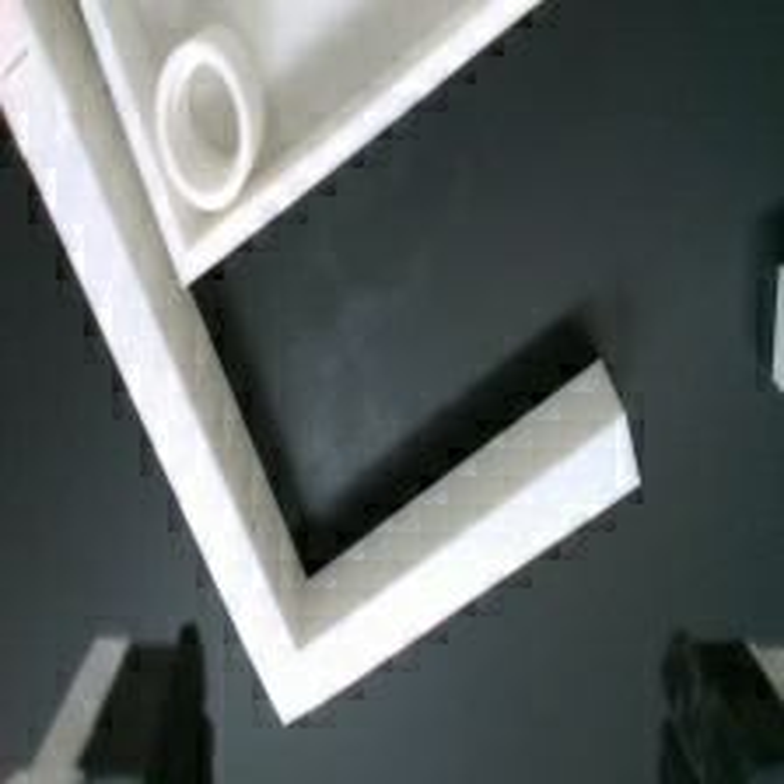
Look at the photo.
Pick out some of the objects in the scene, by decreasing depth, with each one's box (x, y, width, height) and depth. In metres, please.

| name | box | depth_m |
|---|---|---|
| white L-shaped block | [0, 0, 640, 721] | 0.225 |
| white tray | [80, 0, 459, 284] | 0.214 |
| white ring | [158, 24, 108, 186] | 0.203 |

